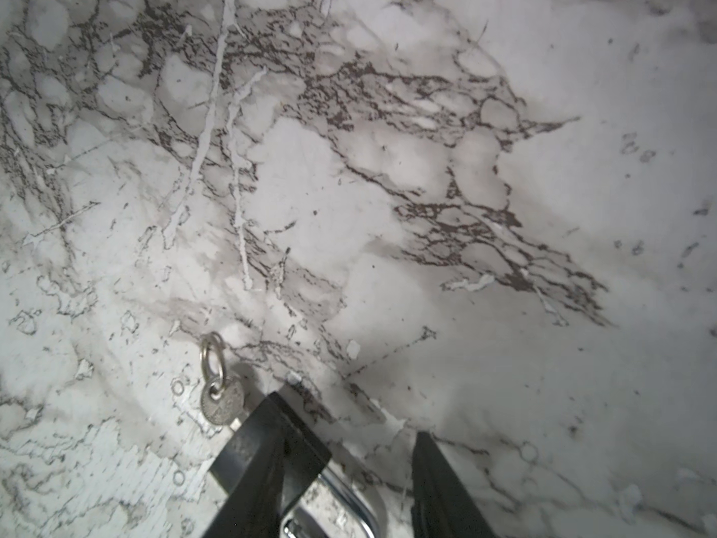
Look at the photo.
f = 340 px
After turning this image a quarter turn clockwise, is the silver key @ (222,401) below or above the steel shackle @ (367,519)?
A: below
B: above
Answer: B
Switching this landscape shot to portrait by rotating it 90 degrees to the left, is the silver key @ (222,401) below or above the steel shackle @ (367,519)?
A: below
B: above
Answer: A
